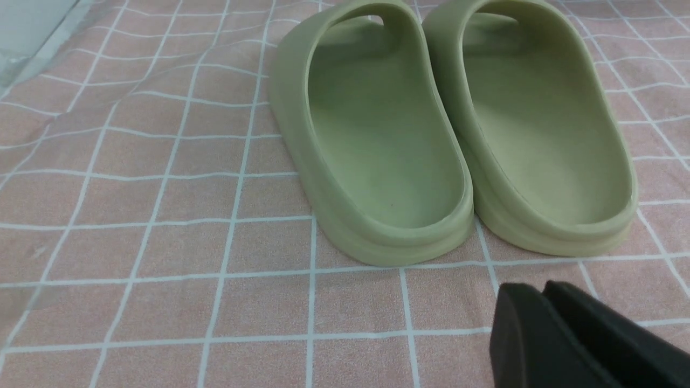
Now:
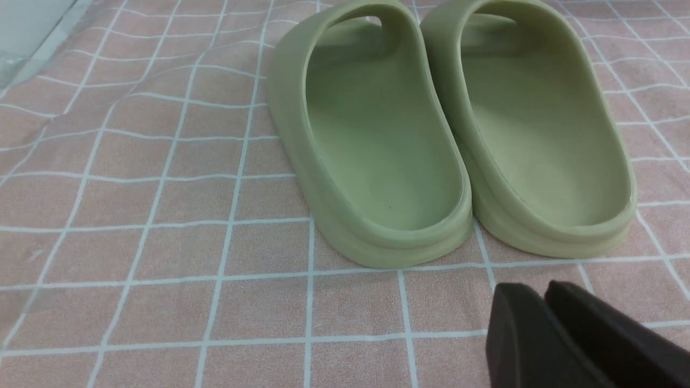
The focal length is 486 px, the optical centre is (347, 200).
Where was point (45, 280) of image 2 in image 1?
[48, 277]
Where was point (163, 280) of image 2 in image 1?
[165, 277]
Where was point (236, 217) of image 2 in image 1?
[238, 215]
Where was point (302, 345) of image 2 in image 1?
[304, 342]
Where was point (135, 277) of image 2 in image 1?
[137, 274]
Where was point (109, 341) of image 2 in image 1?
[112, 338]
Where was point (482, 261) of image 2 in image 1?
[483, 259]
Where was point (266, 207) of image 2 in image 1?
[268, 205]
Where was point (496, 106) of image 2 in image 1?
[497, 105]
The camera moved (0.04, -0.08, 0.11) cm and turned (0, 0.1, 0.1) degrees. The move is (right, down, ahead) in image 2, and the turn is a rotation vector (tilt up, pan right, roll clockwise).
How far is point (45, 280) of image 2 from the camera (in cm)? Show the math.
Match in image 1: (48, 277)
Lens distortion: small
With the camera's turn undone = (48, 277) rotated by (0, -0.1, -0.1) degrees = (47, 278)
Disparity in x = 47 - 45 = 2 px, too small to triangulate
Depth ~ 26.4 cm
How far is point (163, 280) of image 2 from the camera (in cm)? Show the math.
Match in image 1: (165, 277)
Lens distortion: small
With the camera's turn undone = (165, 277) rotated by (0, -0.1, -0.1) degrees = (164, 277)
Disparity in y = 277 - 280 = -3 px, too small to triangulate
Depth ~ 26.3 cm
